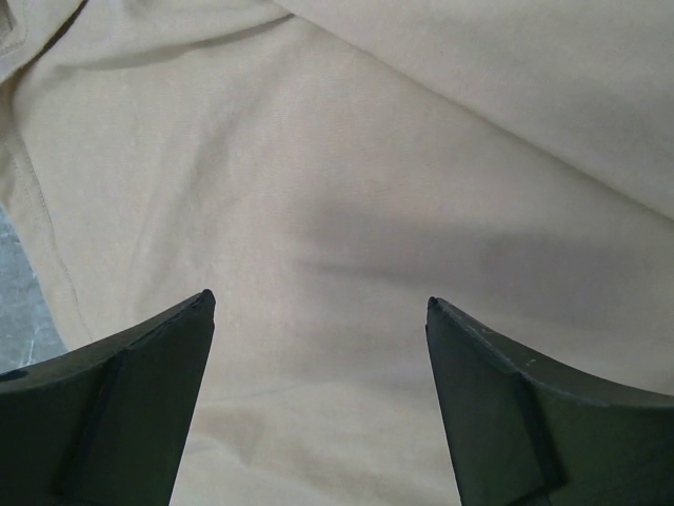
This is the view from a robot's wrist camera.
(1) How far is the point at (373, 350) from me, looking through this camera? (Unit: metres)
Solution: about 0.206 metres
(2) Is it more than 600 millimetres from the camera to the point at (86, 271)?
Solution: no
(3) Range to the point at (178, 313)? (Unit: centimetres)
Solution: about 12.0 centimetres
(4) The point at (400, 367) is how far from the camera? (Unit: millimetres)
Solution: about 205 millimetres
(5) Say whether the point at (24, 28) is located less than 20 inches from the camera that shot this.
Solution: yes
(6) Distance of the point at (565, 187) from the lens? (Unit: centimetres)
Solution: about 16.1 centimetres
